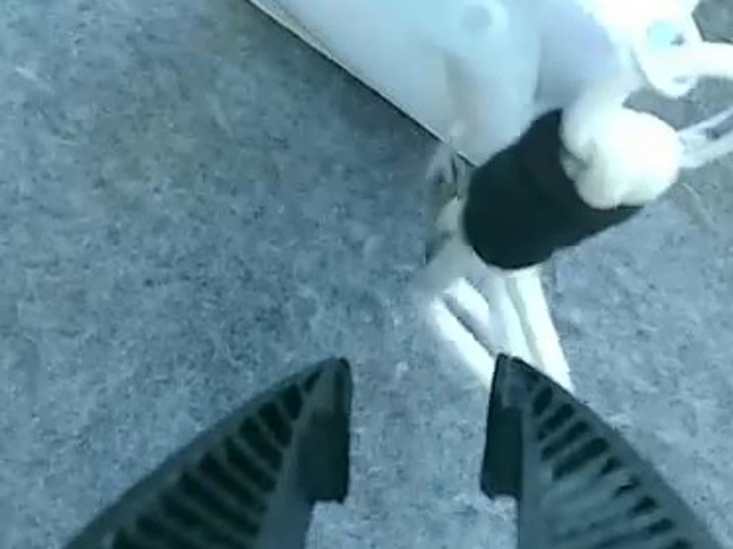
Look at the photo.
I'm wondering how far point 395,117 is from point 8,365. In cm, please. 13.2 cm
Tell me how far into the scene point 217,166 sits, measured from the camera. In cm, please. 26.3 cm
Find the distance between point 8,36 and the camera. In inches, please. 10.6 in
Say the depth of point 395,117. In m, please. 0.281 m
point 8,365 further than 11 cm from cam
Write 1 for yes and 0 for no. 1
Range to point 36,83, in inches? 10.4 in
